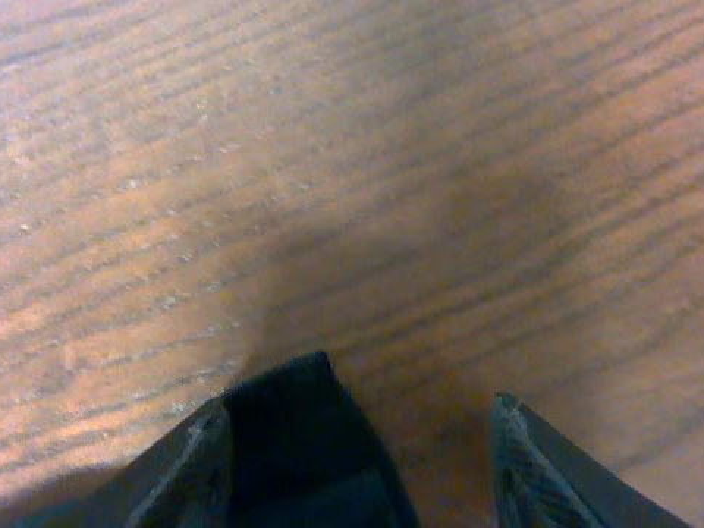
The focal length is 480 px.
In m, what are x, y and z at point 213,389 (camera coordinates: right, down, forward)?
(-0.031, 0.028, 0.106)

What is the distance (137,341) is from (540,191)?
99 mm

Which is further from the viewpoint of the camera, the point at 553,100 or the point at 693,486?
the point at 553,100

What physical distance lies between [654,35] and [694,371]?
0.08m

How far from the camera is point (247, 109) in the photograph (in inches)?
4.75

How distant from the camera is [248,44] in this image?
0.411ft

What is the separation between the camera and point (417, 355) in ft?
0.34

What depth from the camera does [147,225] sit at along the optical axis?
0.12 m

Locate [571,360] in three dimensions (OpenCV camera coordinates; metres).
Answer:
(0.046, 0.020, 0.099)

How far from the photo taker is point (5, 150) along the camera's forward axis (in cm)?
12.6

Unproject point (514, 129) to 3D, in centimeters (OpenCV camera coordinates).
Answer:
(3.8, -3.2, 11.2)

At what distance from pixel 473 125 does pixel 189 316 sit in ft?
0.26

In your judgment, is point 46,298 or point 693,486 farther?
point 46,298

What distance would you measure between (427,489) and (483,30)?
0.11 metres

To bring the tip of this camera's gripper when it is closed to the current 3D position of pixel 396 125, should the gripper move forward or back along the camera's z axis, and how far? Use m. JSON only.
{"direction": "forward", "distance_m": 0.020}

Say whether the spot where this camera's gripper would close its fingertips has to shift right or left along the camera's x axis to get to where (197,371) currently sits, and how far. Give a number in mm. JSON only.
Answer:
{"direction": "left", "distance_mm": 35}

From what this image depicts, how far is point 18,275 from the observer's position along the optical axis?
0.12 meters

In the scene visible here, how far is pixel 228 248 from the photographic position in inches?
4.44

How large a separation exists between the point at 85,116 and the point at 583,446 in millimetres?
143

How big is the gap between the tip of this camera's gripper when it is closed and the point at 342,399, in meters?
0.009

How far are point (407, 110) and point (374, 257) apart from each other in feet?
0.12

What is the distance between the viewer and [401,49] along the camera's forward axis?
0.12 metres

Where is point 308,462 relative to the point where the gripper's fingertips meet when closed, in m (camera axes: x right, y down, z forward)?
(-0.010, 0.007, 0.004)

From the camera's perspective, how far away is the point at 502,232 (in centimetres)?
10.6
